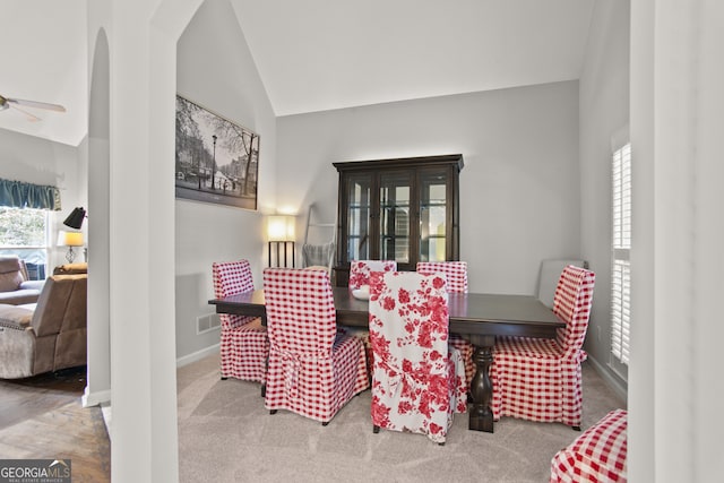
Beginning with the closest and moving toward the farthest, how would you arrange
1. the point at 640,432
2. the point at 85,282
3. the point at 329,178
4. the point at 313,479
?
the point at 640,432 < the point at 313,479 < the point at 85,282 < the point at 329,178

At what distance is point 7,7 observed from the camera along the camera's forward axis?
325 cm

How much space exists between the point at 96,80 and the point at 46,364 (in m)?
2.20

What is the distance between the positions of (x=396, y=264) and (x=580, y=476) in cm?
258

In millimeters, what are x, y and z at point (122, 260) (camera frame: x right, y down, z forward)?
(-902, 72, 1320)

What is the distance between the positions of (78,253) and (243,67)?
14.5ft

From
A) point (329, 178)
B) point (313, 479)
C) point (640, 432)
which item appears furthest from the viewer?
point (329, 178)

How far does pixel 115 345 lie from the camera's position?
4.39ft

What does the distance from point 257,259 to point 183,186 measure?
133 centimetres

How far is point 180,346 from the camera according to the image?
3.15 meters

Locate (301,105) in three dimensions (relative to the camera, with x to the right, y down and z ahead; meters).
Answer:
(-0.78, -1.75, 4.51)

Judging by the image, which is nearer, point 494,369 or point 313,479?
point 313,479

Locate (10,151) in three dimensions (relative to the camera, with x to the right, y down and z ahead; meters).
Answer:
(-4.96, -1.28, 4.94)

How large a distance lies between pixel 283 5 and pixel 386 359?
3725mm

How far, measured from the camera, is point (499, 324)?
6.25ft

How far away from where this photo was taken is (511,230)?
3.77m

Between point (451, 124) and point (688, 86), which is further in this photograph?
point (451, 124)

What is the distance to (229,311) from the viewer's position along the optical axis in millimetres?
2494

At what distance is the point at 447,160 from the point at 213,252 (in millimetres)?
2558

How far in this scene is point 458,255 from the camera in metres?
3.67

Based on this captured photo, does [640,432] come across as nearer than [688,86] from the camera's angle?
No

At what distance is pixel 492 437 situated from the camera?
6.54 feet

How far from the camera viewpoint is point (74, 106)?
482cm
